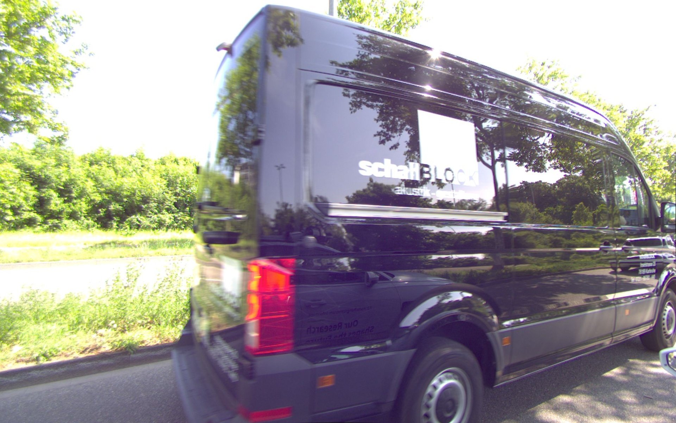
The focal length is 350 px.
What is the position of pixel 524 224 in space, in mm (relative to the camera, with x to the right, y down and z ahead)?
(1367, 76, 2572)

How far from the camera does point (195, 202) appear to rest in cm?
140

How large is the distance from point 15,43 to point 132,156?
1.54 feet

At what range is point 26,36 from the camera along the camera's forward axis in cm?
117

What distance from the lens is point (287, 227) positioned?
1.58 m

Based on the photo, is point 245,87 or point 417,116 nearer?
point 245,87

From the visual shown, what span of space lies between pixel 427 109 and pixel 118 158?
5.76 feet

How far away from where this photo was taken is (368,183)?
1.81m

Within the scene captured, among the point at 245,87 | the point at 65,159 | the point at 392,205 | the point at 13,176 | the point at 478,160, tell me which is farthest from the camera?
the point at 478,160

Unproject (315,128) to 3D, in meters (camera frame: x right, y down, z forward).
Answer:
(-0.11, -0.38, 1.61)

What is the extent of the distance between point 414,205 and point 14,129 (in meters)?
1.75

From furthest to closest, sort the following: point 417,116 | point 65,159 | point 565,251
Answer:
1. point 565,251
2. point 417,116
3. point 65,159

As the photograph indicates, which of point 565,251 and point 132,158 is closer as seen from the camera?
point 132,158

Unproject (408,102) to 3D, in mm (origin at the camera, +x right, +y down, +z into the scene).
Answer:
(377, -589, 1914)

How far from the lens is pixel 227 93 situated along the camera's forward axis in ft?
4.89

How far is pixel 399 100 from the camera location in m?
1.97

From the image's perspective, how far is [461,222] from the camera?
6.77 ft

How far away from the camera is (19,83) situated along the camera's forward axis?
1.18 meters

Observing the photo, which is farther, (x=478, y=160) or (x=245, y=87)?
(x=478, y=160)

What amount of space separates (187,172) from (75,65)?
0.51 metres

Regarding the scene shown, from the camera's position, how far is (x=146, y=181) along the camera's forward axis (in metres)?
1.36

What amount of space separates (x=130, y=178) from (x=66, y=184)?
19cm

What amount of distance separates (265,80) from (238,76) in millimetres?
120
